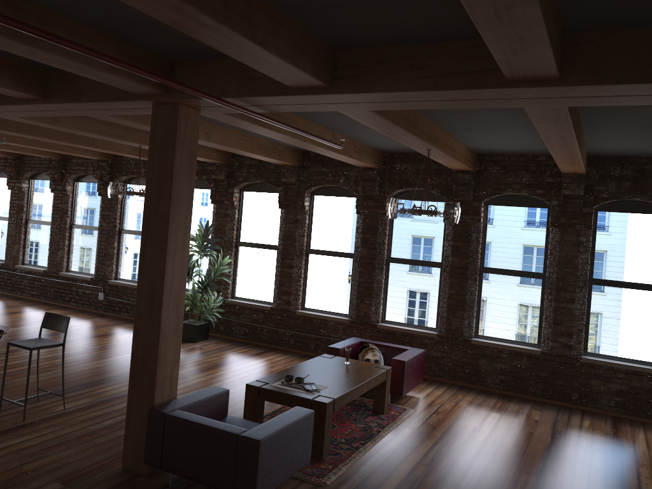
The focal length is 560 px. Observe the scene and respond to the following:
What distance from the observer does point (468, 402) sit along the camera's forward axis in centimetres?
741

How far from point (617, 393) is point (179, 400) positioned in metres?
5.71

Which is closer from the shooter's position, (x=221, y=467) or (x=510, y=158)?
(x=221, y=467)

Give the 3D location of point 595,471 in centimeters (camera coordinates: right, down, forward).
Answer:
(262, 246, 548)

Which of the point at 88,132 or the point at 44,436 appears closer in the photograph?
the point at 44,436

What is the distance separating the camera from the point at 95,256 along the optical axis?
1178cm

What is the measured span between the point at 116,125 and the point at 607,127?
20.1ft

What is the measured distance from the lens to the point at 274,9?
3.20 meters

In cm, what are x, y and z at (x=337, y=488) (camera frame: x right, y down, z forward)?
(9, 225, 469)

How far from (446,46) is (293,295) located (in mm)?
6625

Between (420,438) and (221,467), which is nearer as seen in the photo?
(221,467)

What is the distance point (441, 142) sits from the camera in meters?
6.49

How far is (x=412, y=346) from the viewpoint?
8.61 m

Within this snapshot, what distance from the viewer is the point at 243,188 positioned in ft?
33.8

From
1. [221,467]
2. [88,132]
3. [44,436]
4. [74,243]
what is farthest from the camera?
[74,243]

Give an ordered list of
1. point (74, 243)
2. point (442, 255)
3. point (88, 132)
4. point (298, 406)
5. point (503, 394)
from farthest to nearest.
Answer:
point (74, 243) → point (442, 255) → point (503, 394) → point (88, 132) → point (298, 406)

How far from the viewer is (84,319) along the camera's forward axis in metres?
10.8

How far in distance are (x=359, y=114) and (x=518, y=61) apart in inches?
75.2

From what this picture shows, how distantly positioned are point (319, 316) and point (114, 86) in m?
5.80

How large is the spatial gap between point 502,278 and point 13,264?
1075 centimetres

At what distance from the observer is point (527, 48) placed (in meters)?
2.77

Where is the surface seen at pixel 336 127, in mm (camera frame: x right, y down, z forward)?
(129, -1126, 6951)

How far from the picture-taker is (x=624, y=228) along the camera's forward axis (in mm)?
7582
